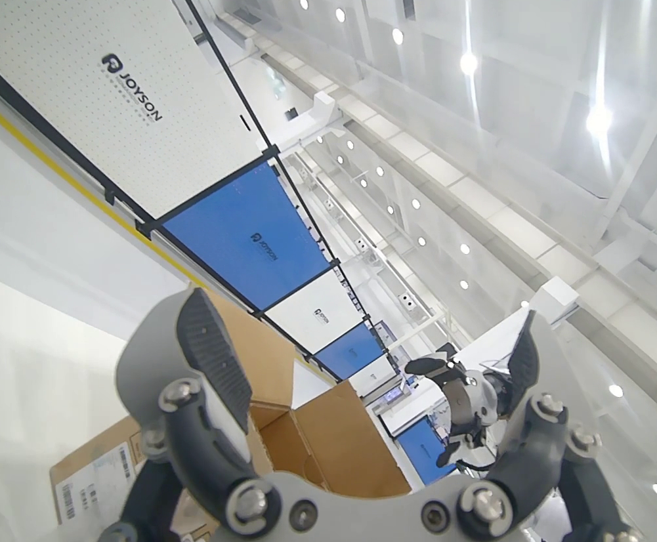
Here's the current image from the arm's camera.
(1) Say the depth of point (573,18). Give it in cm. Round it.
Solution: It's 495 centimeters away.
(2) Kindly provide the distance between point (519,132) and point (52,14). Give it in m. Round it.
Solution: 8.43 meters or so.
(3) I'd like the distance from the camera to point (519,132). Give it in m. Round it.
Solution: That's 7.21 meters.
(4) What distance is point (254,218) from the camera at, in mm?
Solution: It's 2800 millimeters away.
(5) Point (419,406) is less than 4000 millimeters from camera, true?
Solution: nope
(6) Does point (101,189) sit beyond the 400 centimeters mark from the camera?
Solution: nope
